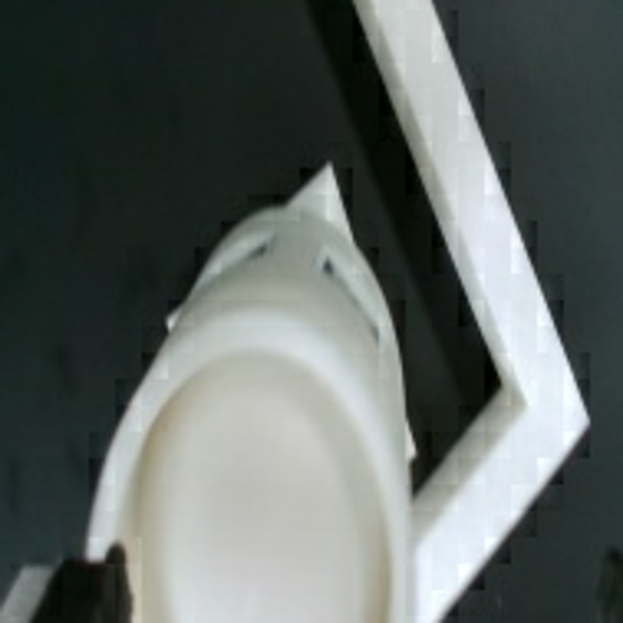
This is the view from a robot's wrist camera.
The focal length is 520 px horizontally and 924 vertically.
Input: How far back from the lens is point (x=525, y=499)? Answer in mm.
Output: 221 millimeters
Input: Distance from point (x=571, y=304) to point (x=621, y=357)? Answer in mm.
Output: 29 millimeters
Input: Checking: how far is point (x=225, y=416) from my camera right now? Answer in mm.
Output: 112 millimeters
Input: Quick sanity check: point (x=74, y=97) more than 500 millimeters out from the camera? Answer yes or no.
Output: no
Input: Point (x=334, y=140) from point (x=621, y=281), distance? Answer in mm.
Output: 144 millimeters
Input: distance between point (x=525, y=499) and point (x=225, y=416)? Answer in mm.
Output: 159 millimeters
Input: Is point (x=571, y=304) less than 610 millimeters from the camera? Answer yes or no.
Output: yes
